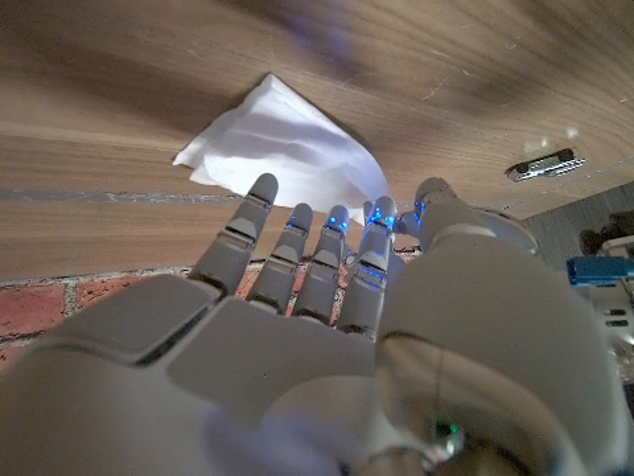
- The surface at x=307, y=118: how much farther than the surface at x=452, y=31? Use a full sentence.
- Compared with the surface at x=452, y=31, the surface at x=307, y=118 is farther from the lens by 3.6 centimetres.
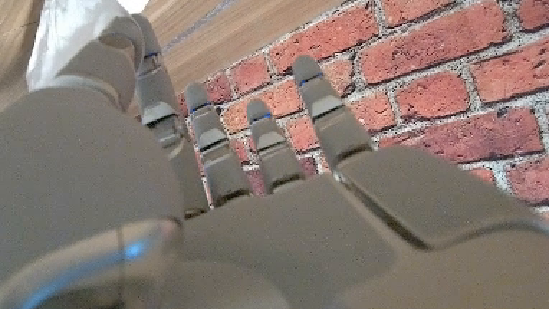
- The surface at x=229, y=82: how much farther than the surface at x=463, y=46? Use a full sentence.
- Compared with the surface at x=463, y=46, the surface at x=229, y=82 is farther from the lens by 17.2 centimetres.
